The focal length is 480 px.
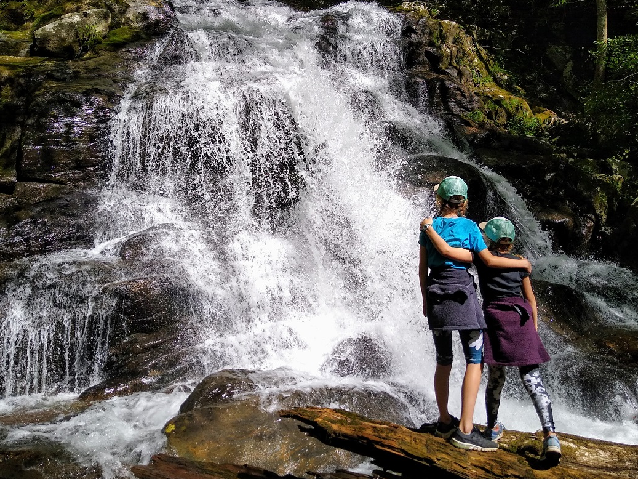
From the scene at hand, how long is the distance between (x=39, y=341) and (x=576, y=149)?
12.7 meters

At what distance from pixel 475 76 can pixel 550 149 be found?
3.97 meters

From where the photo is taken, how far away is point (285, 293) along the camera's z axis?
7.09 m

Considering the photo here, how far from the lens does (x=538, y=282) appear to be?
7.75m

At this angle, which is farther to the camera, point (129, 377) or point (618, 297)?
point (618, 297)

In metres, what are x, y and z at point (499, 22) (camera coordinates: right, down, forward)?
(6.59, -7.93, 17.03)

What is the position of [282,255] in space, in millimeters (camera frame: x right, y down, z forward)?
(-582, 259, 7697)

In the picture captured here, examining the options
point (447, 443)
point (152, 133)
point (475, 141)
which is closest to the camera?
point (447, 443)

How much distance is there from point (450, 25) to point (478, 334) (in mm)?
14677

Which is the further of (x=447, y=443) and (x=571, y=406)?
(x=571, y=406)

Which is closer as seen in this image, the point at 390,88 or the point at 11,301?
the point at 11,301

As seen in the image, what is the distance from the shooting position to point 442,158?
9.14m

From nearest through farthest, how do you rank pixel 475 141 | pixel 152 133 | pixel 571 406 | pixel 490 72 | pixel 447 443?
pixel 447 443, pixel 571 406, pixel 152 133, pixel 475 141, pixel 490 72

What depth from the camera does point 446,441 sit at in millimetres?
2707

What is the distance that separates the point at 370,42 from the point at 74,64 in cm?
819

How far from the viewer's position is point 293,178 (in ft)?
29.9

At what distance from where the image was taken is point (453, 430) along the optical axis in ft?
9.16

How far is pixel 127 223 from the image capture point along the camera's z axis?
25.8 feet

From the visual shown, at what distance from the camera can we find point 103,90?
30.7 feet

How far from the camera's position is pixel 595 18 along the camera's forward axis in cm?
1680

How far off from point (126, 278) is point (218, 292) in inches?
47.2

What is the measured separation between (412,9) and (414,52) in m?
2.87

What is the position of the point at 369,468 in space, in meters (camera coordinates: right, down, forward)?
(0.41, 1.87, 3.93)
